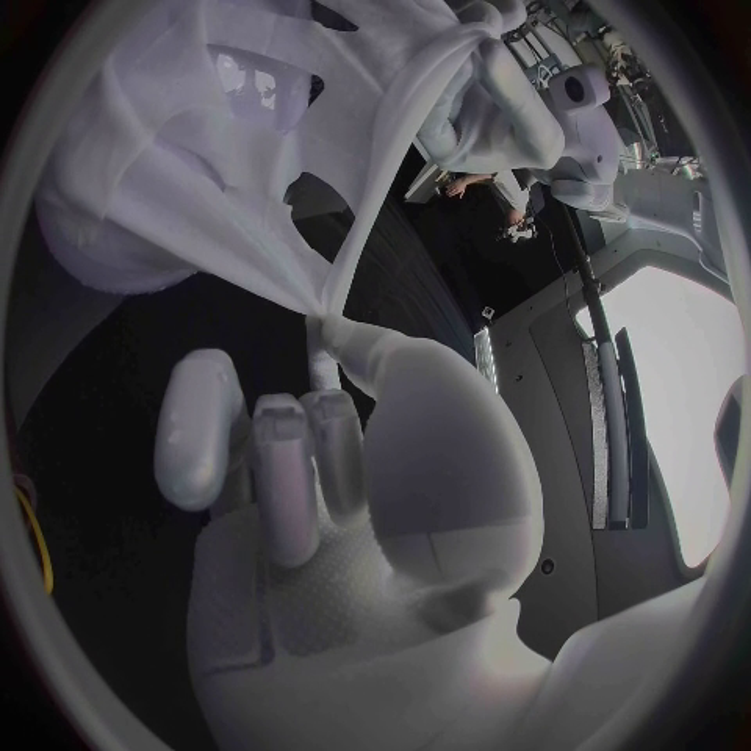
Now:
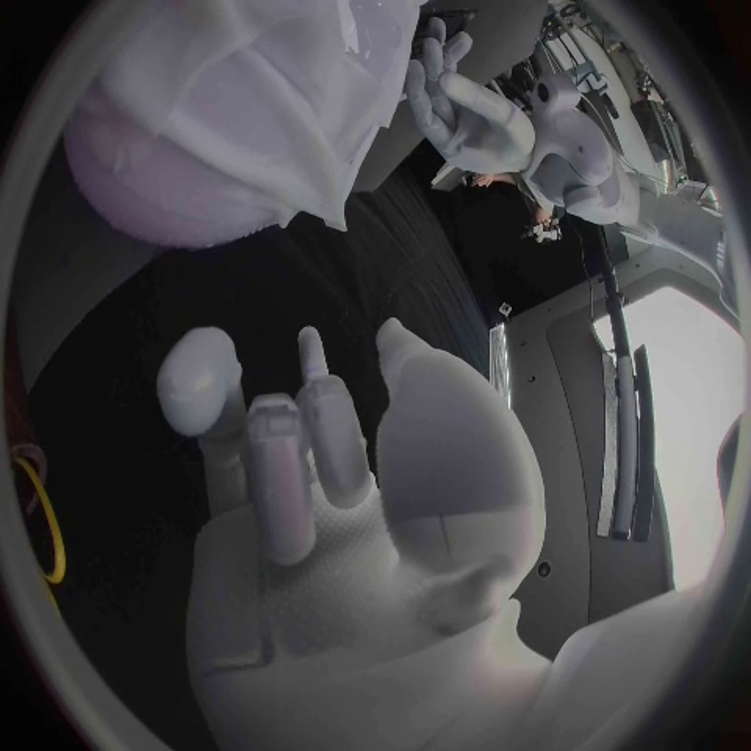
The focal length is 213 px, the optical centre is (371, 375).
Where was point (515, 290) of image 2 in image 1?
[496, 292]
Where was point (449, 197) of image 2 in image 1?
[425, 209]
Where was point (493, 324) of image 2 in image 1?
[477, 329]
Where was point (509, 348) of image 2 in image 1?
[494, 350]
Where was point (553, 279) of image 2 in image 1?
[532, 276]
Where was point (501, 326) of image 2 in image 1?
[485, 329]
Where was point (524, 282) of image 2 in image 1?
[505, 283]
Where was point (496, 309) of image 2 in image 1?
[479, 313]
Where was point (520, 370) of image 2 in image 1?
[506, 370]
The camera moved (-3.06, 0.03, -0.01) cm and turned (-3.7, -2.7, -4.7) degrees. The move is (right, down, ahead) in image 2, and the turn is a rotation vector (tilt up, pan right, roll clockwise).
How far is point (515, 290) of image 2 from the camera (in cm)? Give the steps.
Match in image 1: (496, 292)
Lens distortion: too large to triangulate
Estimated depth: about 233.6 cm
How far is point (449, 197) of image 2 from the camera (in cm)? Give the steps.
Match in image 1: (425, 209)
Lens distortion: too large to triangulate
Estimated depth: about 202.0 cm
